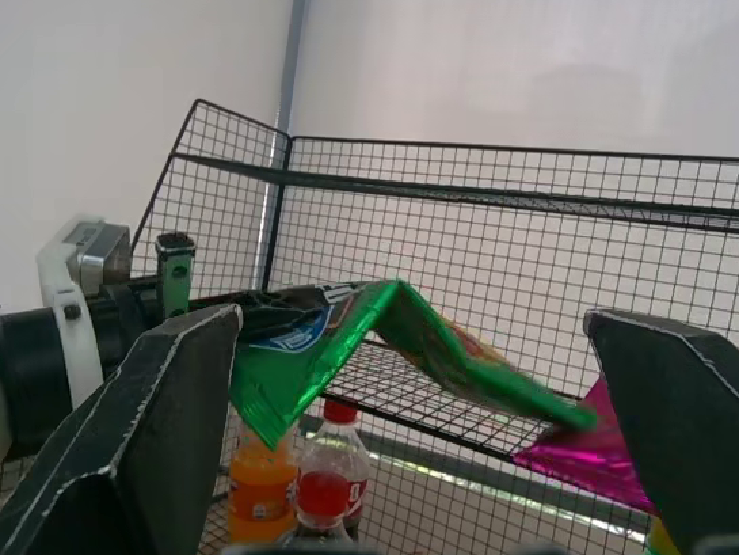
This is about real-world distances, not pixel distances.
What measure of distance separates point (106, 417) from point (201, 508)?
2.6 cm

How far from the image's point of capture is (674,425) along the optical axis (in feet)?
0.253

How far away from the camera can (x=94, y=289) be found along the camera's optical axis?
0.201m

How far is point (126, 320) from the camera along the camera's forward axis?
0.606 ft

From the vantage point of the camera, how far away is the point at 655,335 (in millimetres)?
83

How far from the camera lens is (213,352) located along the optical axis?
0.089 m

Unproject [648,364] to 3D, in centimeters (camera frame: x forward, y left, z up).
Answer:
(8.4, -4.4, -1.4)

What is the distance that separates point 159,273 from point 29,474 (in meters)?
0.130

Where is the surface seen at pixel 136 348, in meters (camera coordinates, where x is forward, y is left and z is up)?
(0.076, 0.033, -0.010)

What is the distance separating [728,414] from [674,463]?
1.4 cm

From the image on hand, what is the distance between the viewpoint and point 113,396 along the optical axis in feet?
0.219

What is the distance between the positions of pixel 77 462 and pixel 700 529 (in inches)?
3.14

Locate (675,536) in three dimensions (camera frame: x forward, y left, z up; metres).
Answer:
(0.078, -0.044, -0.038)

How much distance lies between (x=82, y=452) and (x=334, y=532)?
26.7cm

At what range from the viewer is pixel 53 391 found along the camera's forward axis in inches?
6.84

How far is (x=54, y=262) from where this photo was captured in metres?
0.193

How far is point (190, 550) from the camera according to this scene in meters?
0.076

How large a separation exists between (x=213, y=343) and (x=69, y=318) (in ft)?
0.363
